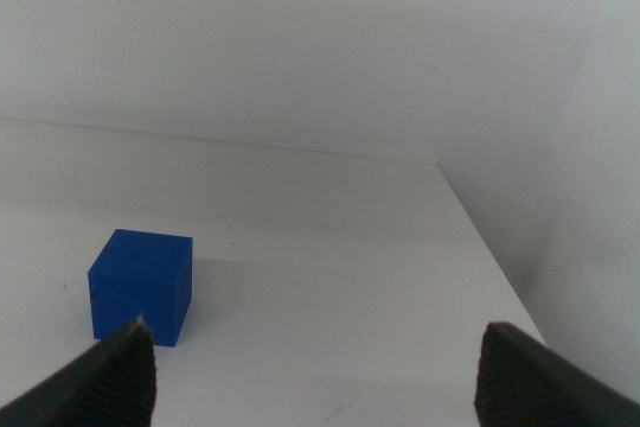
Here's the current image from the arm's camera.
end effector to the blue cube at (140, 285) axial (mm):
179
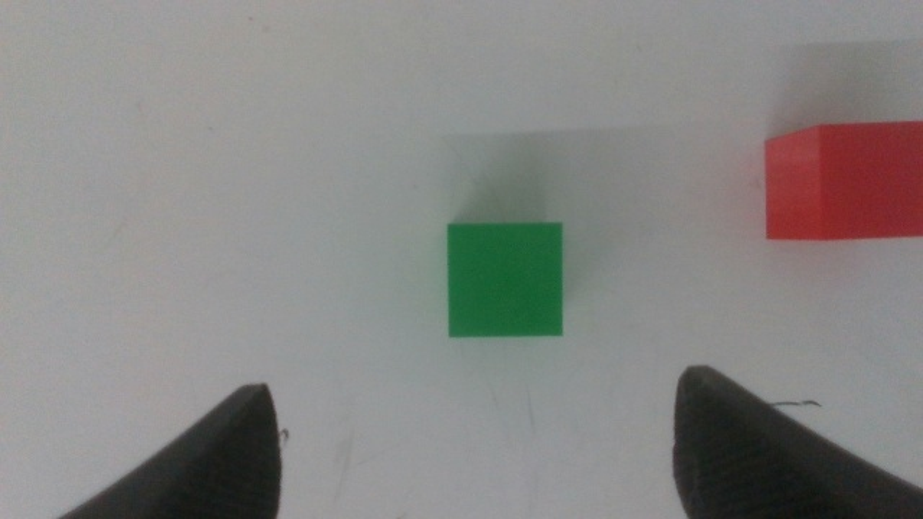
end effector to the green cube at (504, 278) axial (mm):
147
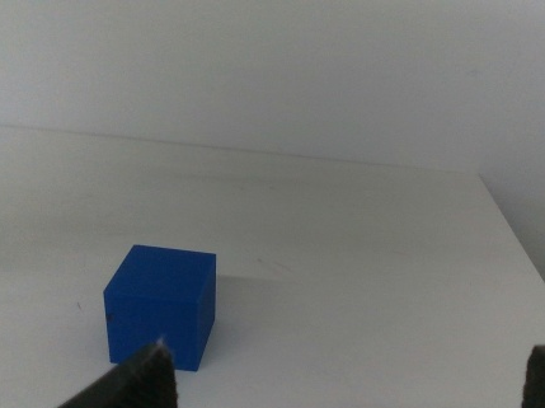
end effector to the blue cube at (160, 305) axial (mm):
179
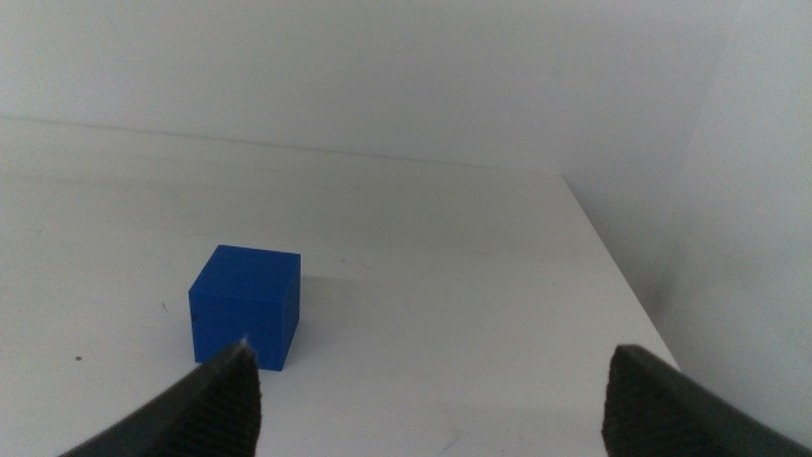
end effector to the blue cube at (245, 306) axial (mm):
180
